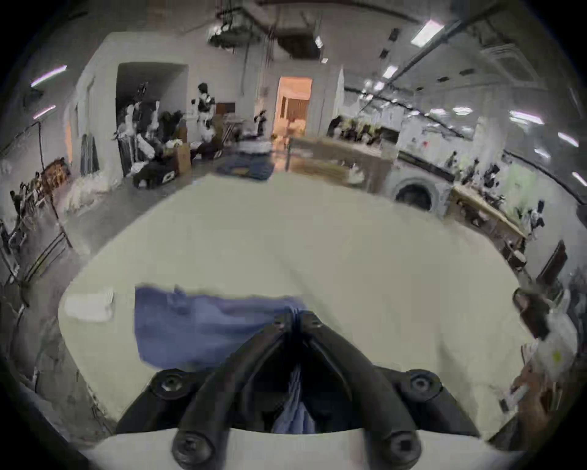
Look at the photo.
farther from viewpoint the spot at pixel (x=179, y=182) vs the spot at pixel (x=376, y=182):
the spot at pixel (x=179, y=182)
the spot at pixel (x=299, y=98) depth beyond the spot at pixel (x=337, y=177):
3.46 meters
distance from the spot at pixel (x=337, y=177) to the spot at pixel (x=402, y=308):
1.39 meters
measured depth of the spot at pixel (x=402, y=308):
0.33 meters
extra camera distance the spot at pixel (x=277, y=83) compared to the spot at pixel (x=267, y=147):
1.06 meters
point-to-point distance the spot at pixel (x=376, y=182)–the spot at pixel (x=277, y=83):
5.80 meters
